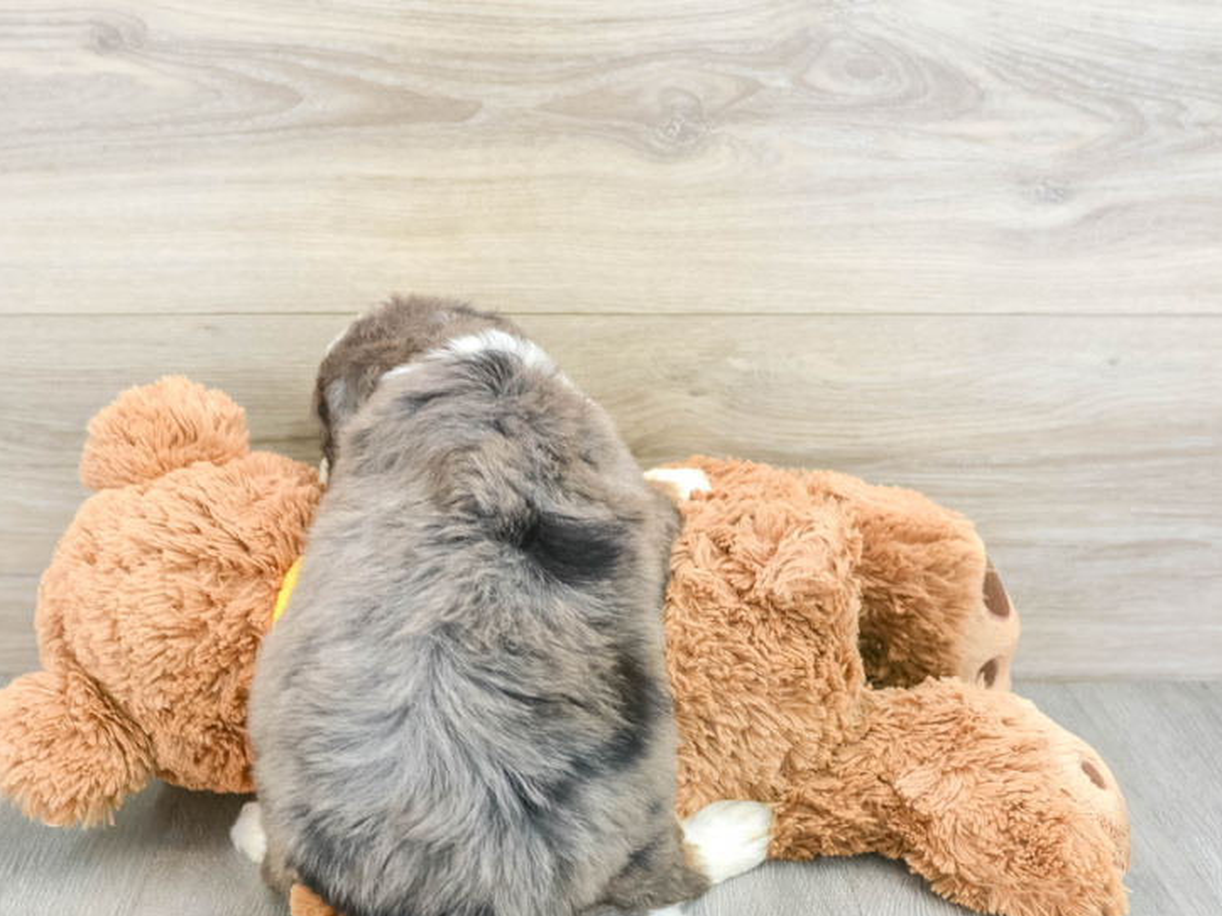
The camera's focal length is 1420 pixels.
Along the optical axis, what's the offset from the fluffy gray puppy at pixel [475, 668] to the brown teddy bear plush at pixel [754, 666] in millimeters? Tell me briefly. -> 83 millimetres behind.
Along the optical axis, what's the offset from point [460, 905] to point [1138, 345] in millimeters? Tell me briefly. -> 185 millimetres behind.
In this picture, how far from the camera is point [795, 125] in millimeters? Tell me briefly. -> About 677 millimetres.
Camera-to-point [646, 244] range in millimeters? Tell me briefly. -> Approximately 698 millimetres.
